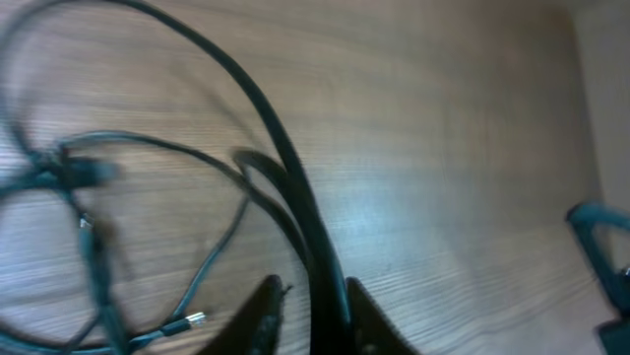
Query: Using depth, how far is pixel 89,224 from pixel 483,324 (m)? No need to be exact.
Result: 0.50
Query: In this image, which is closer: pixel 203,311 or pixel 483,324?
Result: pixel 203,311
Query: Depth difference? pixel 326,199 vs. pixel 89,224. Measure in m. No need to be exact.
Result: 0.11
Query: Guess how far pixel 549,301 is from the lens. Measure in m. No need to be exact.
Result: 0.57
